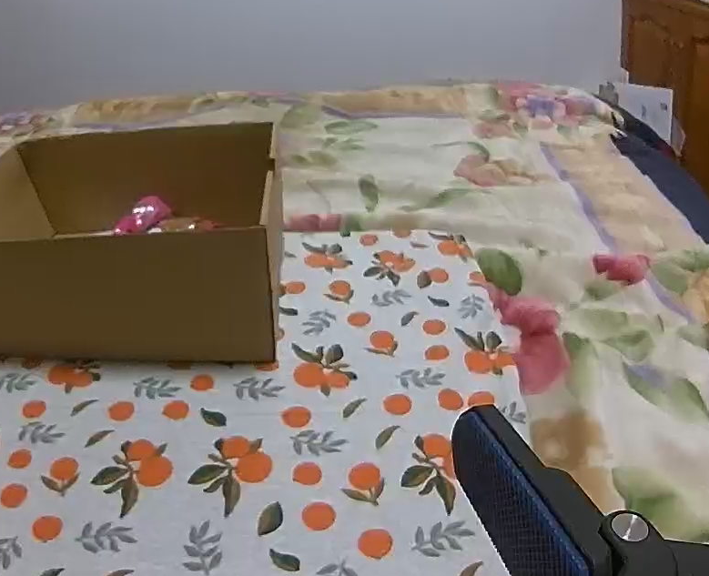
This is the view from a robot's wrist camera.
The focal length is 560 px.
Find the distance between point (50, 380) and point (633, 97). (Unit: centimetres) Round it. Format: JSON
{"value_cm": 184}
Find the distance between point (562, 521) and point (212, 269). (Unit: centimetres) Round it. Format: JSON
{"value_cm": 34}
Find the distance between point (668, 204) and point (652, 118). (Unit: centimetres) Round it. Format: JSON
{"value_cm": 106}
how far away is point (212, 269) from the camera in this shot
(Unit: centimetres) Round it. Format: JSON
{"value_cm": 39}
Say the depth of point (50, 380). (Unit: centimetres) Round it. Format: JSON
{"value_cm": 41}
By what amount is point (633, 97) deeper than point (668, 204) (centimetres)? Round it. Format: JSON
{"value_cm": 87}
